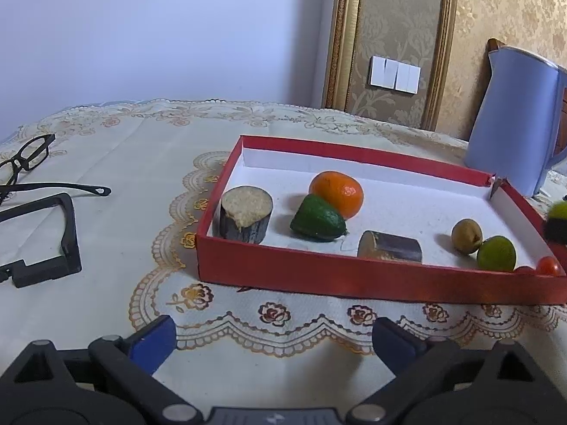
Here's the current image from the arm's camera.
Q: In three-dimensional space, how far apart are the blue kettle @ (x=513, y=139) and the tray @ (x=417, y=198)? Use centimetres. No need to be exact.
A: approximately 24cm
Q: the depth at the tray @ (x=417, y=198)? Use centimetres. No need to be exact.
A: approximately 31cm
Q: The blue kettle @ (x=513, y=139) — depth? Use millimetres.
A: approximately 370mm
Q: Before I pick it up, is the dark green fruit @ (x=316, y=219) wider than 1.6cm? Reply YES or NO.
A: YES
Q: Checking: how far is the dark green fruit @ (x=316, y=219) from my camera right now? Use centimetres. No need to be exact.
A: approximately 22cm
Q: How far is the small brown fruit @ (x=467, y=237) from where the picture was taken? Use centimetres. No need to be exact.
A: approximately 23cm
